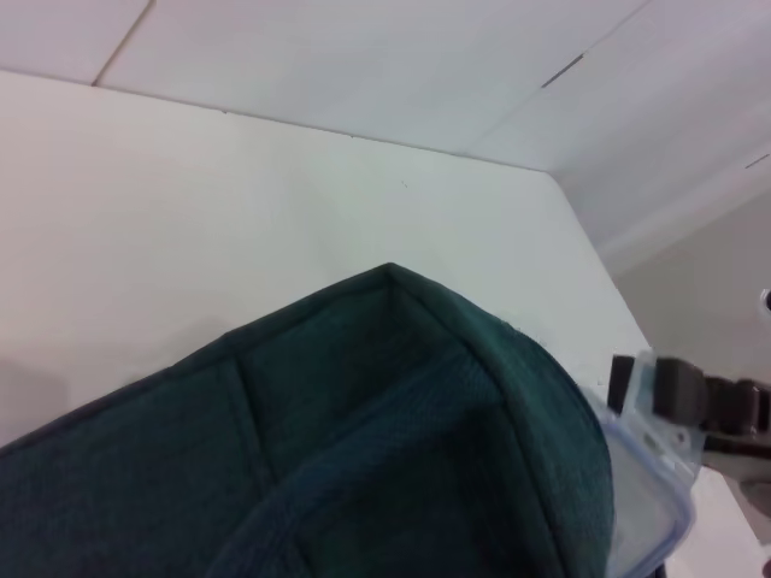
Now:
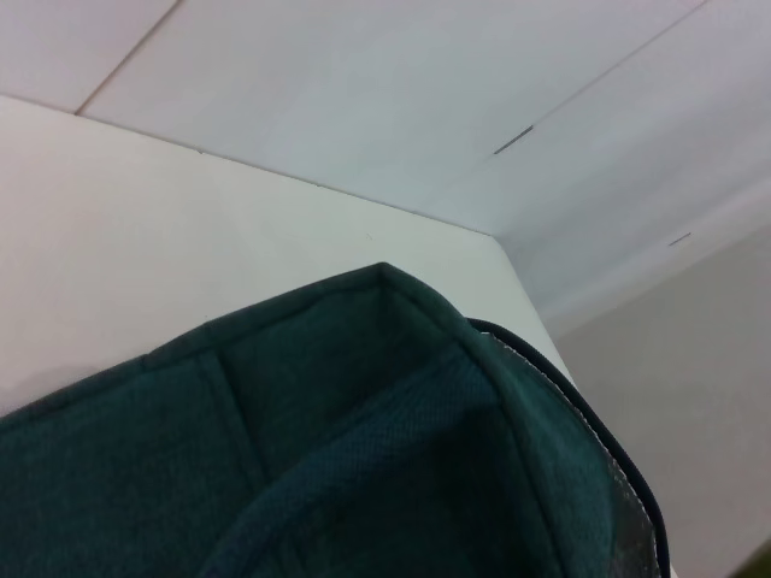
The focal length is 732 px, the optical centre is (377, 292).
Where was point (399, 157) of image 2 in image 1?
[436, 99]
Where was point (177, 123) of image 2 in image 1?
[197, 85]
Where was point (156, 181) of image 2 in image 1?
[178, 147]
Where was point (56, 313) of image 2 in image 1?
[78, 294]
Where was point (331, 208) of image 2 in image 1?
[368, 159]
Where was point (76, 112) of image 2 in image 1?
[93, 83]
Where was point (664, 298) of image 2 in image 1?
[742, 222]
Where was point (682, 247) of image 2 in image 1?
[760, 168]
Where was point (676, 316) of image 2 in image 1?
[755, 240]
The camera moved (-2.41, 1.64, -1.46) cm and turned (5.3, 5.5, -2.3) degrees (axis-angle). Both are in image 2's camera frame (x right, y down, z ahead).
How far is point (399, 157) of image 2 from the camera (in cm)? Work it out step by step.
In image 1: (436, 99)
Lens distortion: small
Corrected for the turn = (436, 99) rotated by (-5.3, -5.5, 2.3) degrees = (371, 172)
Parallax in x = 371 - 399 = -28 px
Pixels from centre = 371 - 377 = -6 px
Depth = (focal length × move right - pixels from centre × move ahead) / parallax = (732 × (-2.41) - (-6) × (-1.46)) / (-28) = (-1764.12 - 8.76) / (-28) = -1772.88 / (-28) = 63.3 cm
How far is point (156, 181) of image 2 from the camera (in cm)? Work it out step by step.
In image 1: (178, 147)
Lens distortion: small
Corrected for the turn = (178, 147) rotated by (-5.3, -5.5, 2.3) degrees = (109, 204)
Parallax in x = 109 - 156 = -47 px
Pixels from centre = 109 - 377 = -268 px
Depth = (focal length × move right - pixels from centre × move ahead) / parallax = (732 × (-2.41) - (-268) × (-1.46)) / (-47) = (-1764.12 - 391.28) / (-47) = -2155.4 / (-47) = 45.9 cm
